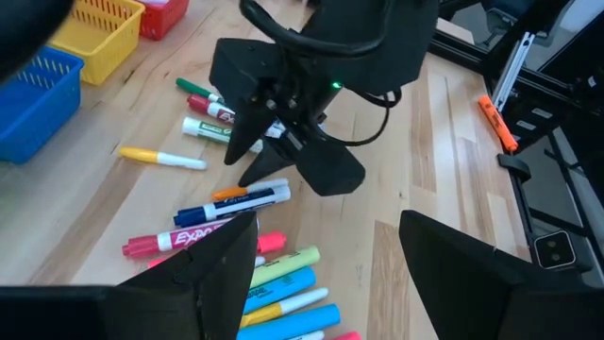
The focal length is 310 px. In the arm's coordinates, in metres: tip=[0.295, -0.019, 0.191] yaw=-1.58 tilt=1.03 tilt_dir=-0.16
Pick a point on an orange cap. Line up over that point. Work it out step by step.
Orange cap: pixel (271, 241)
Going straight down, the gripper lands at: (260, 331)
Error right in the picture ≈ 0.003 m
Error up in the picture ≈ 0.080 m
Picture right, in the arm's axes = (cos(yaw), sin(yaw)) = (cos(-1.58), sin(-1.58)) = (-0.009, -1.000)
Picture up, in the arm's axes = (-sin(yaw), cos(yaw)) = (1.000, -0.009)
Move = error right · picture right + error up · picture up = 0.003 · (-0.009, -1.000) + 0.080 · (1.000, -0.009) = (0.080, -0.004) m
Goal = tip + move = (0.295, -0.019) + (0.080, -0.004) = (0.375, -0.023) m
Distance to move = √(0.080² + (-0.004)²) = 0.080 m
Lined up already (within 0.02 m)? 0.080 ≥ 0.02, so no
